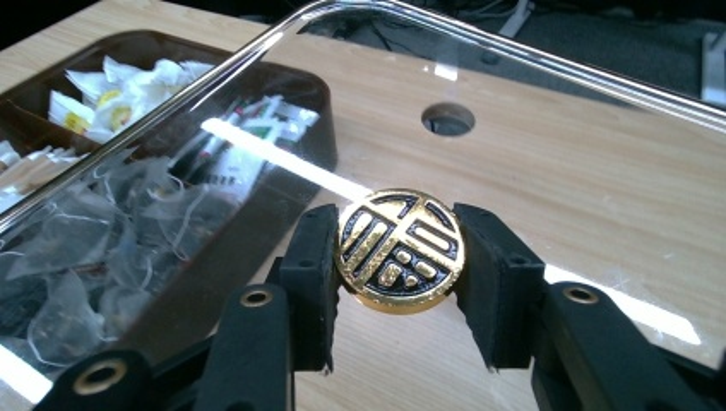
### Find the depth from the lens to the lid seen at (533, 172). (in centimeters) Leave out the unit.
30.7

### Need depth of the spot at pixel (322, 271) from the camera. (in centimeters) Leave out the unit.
7.2

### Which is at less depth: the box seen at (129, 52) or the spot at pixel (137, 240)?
spot at pixel (137, 240)

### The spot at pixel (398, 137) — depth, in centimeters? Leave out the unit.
33.9

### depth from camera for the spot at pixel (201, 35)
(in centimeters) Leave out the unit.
47.2

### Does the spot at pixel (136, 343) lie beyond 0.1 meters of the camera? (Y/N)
Y.

